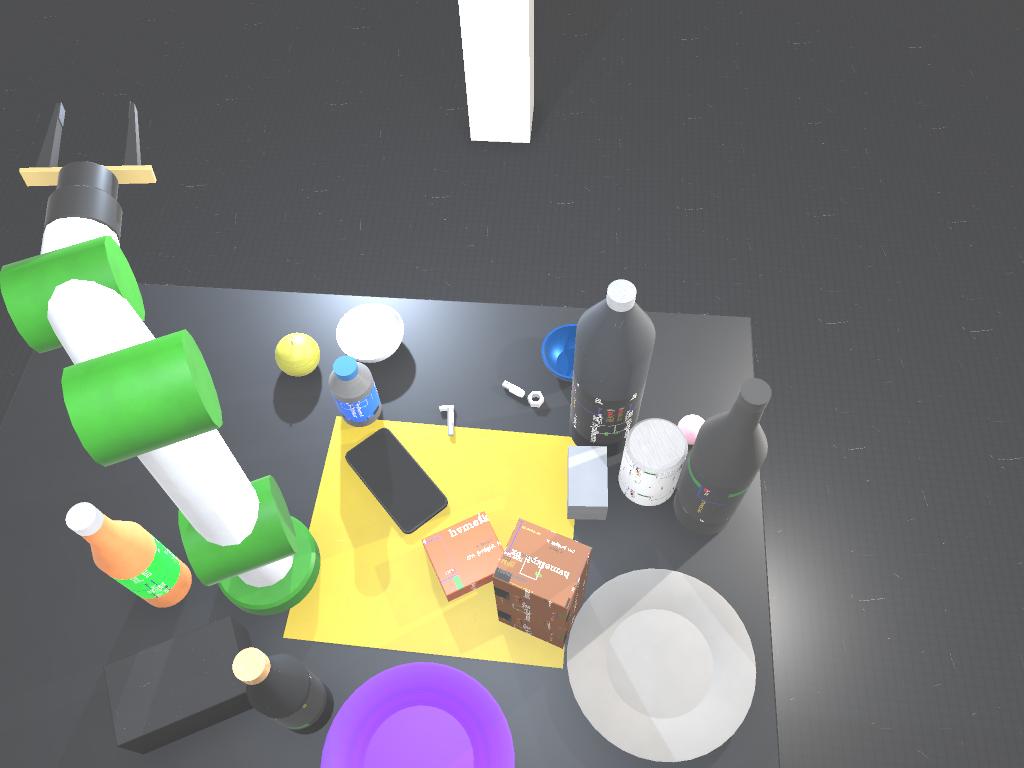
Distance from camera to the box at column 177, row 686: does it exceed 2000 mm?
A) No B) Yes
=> A
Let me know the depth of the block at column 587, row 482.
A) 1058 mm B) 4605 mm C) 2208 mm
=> A
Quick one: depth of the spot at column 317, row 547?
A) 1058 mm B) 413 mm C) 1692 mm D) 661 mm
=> A
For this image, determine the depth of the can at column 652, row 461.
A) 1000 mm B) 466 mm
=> A
